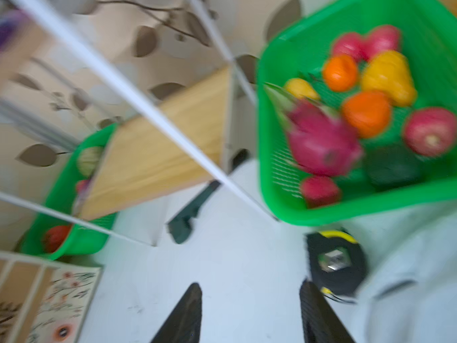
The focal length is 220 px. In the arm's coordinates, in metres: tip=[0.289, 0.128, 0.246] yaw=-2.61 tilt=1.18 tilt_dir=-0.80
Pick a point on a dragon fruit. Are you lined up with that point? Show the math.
Dragon fruit: pixel (322, 141)
Spot straight below the gripper: (350, 328)
Offset right in the image ~ 0.030 m (measured in the arm's xy plane; from this camera angle, the point appears left of the landing spot)
Offset up in the image ~ 0.183 m
Image right, in the arm's axes = (cos(yaw), sin(yaw)) = (cos(-2.61), sin(-2.61)) = (-0.862, -0.507)
Image up, in the arm's axes = (-sin(yaw), cos(yaw)) = (0.507, -0.862)
Move = offset right * image right + offset up * image up = 0.030 * (-0.862, -0.507) + 0.183 * (0.507, -0.862) = (0.067, -0.173) m
New position = tip + move = (0.289, 0.128) + (0.067, -0.173) = (0.356, -0.045) m
Distance to move = sqrt(0.067**2 + (-0.173)**2) = 0.186 m
Lined up (within 0.02 m)? 0.186 >= 0.02, so no
